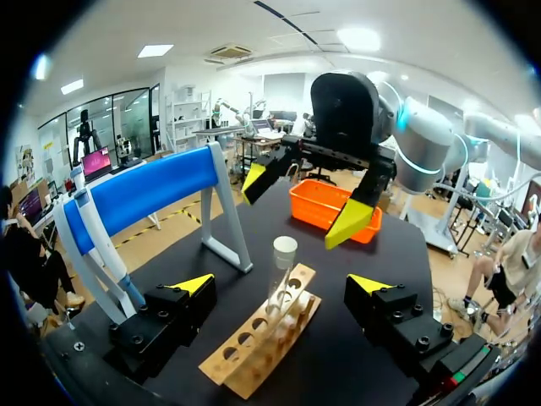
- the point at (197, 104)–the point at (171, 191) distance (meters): 5.0
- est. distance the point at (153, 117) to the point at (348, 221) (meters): 5.9
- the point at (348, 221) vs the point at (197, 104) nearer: point at (348, 221)
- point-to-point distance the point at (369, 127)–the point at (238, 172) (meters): 3.0
